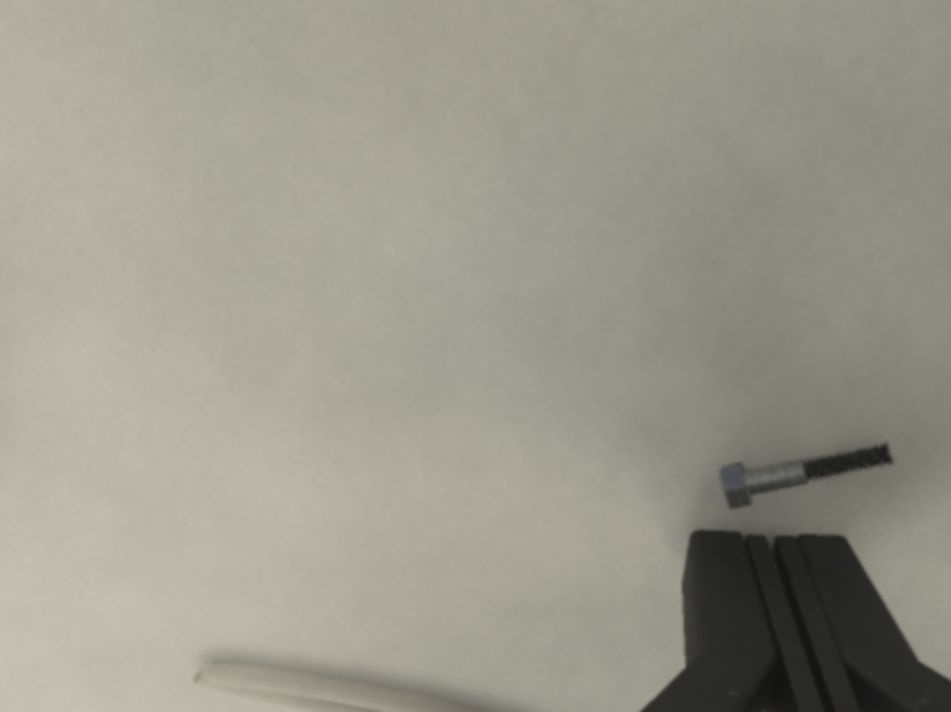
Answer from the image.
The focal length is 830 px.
**Compute the left/right, up/down and forward/back components of the move to the bolt, in the hand frame. [meters]**
0.001 right, then 0.016 up, then 0.002 back

**How much should the end effector move right or left, up or down, and forward or back to get to the spot at x=237, y=339? [meters]**
0.064 left, then 0.025 up, then 0.010 forward

**Straight-line distance, gripper fingertips to the spot at x=235, y=203? [meters]**
0.075

**left shift needed to align gripper with the spot at x=22, y=590?**
Yep

**Measured only along the gripper's pointing direction, how far away from the fingertips is the spot at x=22, y=590? [meters]**
0.017

